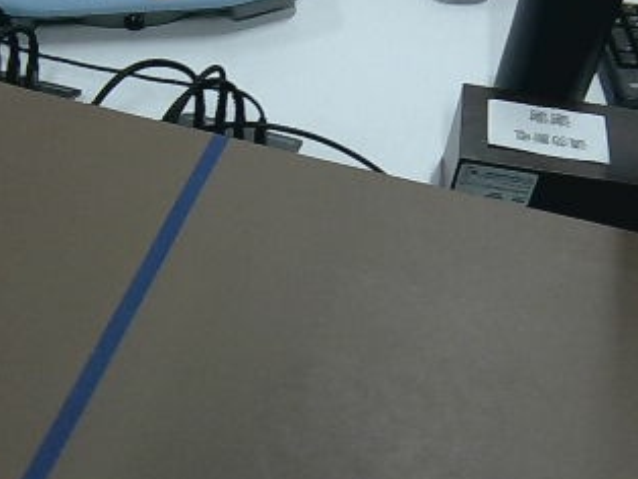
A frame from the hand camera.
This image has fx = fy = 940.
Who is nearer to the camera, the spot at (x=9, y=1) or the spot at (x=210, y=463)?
The spot at (x=210, y=463).
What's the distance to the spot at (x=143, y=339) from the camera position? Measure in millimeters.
445 millimeters.
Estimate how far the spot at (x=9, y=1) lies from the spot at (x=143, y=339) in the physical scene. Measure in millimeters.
418 millimeters.
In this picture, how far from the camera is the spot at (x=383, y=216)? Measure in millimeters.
516 millimeters.
